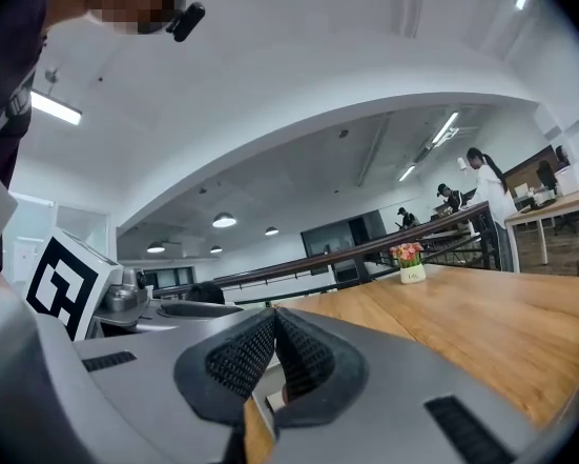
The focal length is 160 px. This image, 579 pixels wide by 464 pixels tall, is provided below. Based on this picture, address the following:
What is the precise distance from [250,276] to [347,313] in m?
0.902

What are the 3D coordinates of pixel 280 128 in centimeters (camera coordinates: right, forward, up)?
(-7.6, 133.5, 97.2)

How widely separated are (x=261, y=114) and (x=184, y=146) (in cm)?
114.2

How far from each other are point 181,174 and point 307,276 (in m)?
6.297

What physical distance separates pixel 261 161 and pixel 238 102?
1.993 meters

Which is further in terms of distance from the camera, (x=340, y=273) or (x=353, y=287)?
(x=340, y=273)

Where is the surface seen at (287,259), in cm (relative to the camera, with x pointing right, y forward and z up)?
(-8.0, 658.8, -114.5)

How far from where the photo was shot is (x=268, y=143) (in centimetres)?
147.2

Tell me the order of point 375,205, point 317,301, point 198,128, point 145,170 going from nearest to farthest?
point 317,301, point 198,128, point 145,170, point 375,205

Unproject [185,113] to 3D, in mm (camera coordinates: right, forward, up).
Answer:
(-1626, 1850, 1907)

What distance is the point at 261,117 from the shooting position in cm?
142.8

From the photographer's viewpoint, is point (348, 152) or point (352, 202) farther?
point (352, 202)

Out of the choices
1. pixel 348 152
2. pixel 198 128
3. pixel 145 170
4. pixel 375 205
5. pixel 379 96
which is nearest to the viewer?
pixel 379 96

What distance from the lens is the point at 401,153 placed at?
4347 mm

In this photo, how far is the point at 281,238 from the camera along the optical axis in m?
6.688

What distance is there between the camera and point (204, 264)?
22.814 ft

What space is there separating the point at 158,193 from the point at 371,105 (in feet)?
8.886

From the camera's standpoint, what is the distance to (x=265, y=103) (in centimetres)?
146.0

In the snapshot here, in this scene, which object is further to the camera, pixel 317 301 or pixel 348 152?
pixel 348 152

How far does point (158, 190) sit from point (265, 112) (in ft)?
5.629

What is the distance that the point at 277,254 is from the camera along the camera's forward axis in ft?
21.711

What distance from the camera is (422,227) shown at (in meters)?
1.026

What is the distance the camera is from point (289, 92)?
1.411 meters
